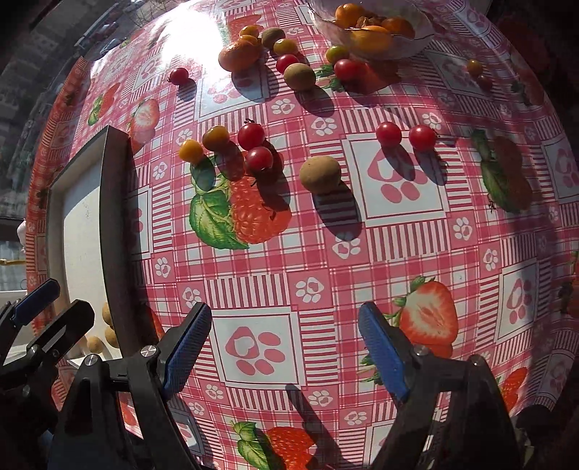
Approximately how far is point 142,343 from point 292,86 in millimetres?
284

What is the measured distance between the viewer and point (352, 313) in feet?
0.490

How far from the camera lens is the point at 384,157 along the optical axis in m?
0.147

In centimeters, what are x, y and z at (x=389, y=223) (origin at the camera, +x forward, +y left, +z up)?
(14.6, -7.5, 1.7)

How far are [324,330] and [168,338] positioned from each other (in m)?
0.110

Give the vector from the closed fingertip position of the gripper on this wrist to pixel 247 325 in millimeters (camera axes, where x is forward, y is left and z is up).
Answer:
(35, 30, -25)

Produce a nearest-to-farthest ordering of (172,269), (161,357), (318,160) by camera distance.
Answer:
1. (161,357)
2. (318,160)
3. (172,269)

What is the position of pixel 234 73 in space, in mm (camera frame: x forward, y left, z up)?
(175, 52, 180)

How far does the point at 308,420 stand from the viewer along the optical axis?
152mm

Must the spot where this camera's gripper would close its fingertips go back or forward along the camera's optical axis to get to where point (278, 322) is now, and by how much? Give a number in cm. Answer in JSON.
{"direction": "forward", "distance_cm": 3.1}

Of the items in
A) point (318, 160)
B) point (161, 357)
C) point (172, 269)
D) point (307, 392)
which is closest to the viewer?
point (161, 357)

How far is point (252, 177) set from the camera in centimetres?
16.7

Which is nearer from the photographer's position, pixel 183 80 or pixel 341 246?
pixel 341 246

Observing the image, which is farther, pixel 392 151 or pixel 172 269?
pixel 172 269

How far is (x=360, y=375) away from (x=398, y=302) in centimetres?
6.5

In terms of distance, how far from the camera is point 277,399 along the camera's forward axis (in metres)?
0.158

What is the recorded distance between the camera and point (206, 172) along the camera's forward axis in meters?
0.175

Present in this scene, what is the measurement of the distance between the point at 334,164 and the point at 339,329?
11.4cm

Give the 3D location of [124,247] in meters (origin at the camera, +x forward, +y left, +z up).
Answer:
(0.188, 0.165, -0.001)

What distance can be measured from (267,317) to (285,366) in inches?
1.71

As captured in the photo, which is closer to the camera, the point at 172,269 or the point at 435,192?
the point at 435,192

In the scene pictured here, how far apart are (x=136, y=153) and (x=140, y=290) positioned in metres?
0.151

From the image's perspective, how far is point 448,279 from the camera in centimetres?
13.5

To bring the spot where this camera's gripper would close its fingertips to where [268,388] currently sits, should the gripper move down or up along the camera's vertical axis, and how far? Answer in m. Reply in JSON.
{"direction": "down", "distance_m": 0.082}

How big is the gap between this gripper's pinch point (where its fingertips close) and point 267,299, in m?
0.036

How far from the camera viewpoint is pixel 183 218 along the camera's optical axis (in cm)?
17.8

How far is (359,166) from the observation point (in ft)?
0.494
